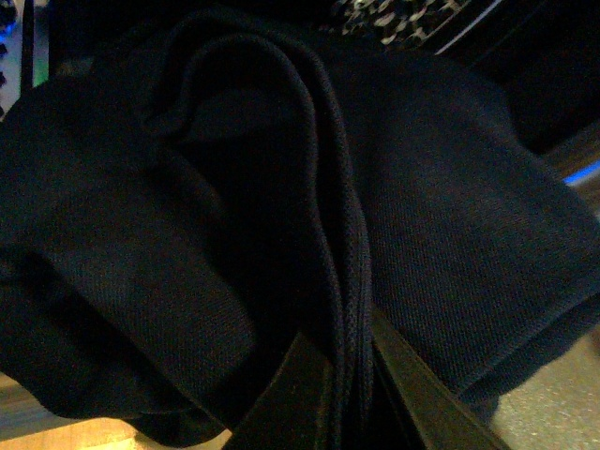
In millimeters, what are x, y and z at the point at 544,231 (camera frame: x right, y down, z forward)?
(67, 0, 102)

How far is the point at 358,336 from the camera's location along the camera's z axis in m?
0.073

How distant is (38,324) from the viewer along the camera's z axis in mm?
122

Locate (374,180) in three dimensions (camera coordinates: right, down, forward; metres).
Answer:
(0.022, -0.015, 0.110)

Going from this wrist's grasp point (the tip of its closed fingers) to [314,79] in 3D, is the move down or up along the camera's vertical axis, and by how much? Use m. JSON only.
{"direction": "up", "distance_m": 0.052}

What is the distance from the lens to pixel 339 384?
0.066 metres

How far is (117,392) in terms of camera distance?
0.388 feet

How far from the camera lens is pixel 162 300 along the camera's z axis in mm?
99

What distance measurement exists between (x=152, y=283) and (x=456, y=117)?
0.364ft

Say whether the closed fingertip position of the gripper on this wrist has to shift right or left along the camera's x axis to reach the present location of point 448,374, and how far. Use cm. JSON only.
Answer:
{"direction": "right", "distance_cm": 2.3}

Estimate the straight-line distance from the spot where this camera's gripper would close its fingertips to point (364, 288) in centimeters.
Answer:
2.7

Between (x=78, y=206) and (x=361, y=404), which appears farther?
(x=78, y=206)

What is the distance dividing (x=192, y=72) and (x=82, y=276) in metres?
0.067

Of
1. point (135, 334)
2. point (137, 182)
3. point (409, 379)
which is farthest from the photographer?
point (137, 182)

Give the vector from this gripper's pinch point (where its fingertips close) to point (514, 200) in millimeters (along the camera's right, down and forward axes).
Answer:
(52, -27, 7)

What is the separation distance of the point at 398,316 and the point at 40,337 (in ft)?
0.375

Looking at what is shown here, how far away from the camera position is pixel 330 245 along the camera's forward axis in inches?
3.13

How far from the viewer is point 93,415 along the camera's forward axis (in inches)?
4.73

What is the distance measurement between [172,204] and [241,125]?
33 millimetres

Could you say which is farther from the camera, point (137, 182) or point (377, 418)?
point (137, 182)

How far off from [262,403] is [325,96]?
0.063 metres

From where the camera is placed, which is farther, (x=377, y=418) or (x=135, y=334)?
(x=135, y=334)

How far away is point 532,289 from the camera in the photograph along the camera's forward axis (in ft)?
0.299

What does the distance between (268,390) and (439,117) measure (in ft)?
0.344

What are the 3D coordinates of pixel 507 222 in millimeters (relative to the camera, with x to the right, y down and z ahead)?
(58, -2, 104)

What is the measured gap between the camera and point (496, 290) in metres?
0.092

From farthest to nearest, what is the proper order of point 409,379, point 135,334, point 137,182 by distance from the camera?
point 137,182 → point 135,334 → point 409,379
